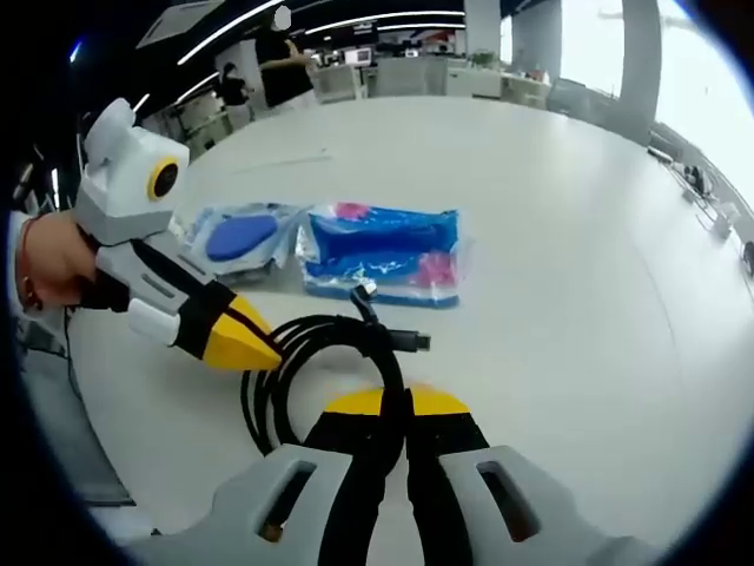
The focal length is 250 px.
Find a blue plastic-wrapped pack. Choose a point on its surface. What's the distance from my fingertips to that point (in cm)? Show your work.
Where the fingertips would meet: pixel (411, 376), depth: about 12.8 cm
Blue plastic-wrapped pack: pixel (351, 244), depth: about 20.7 cm
Ahead = object depth - fingertip depth = 20.7 - 12.8 = 7.9 cm
Right of the fingertips: about -4.4 cm
Down from the fingertips: about -8.1 cm
Straight-line distance = sqrt(ahead^2 + right^2 + down^2) = sqrt(7.9^2 + (-4.4)^2 + (-8.1)^2) = 12.1 cm
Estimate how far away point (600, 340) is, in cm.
14.1
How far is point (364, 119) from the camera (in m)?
0.541
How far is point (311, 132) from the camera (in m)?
0.526
